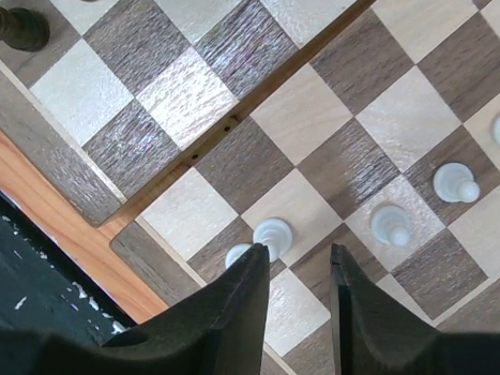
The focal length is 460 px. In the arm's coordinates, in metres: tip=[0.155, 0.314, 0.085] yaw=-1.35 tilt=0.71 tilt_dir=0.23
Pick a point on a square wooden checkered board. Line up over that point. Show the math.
Square wooden checkered board: pixel (464, 48)
Where the gripper would land: (302, 227)
Offset right in the image ≈ 0.061 m
Offset up in the image ≈ 0.071 m
Image right, in the arm's axes = (cos(yaw), sin(yaw)) = (cos(-1.35), sin(-1.35)) = (0.219, -0.976)
Image up, in the arm's axes = (-sin(yaw), cos(yaw)) = (0.976, 0.219)
Move = offset right · image right + offset up · image up = 0.061 · (0.219, -0.976) + 0.071 · (0.976, 0.219) = (0.083, -0.044) m
Target = tip + move = (0.155, 0.314) + (0.083, -0.044) = (0.238, 0.270) m
Distance to move = √(0.083² + (-0.044)²) = 0.094 m
Lined up already (within 0.02 m)? 0.094 ≥ 0.02, so no
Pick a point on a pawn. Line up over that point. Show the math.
Pawn: pixel (16, 27)
Where the gripper would land: (302, 227)
Offset right in the image ≈ -0.101 m
Offset up in the image ≈ 0.076 m
Image right, in the arm's axes = (cos(yaw), sin(yaw)) = (cos(-1.35), sin(-1.35)) = (0.219, -0.976)
Image up, in the arm's axes = (-sin(yaw), cos(yaw)) = (0.976, 0.219)
Move = offset right · image right + offset up · image up = -0.101 · (0.219, -0.976) + 0.076 · (0.976, 0.219) = (0.052, 0.115) m
Target = tip + move = (0.155, 0.314) + (0.052, 0.115) = (0.207, 0.429) m
Distance to move = √(0.052² + 0.115²) = 0.126 m
Lined up already (within 0.02 m)? 0.126 ≥ 0.02, so no
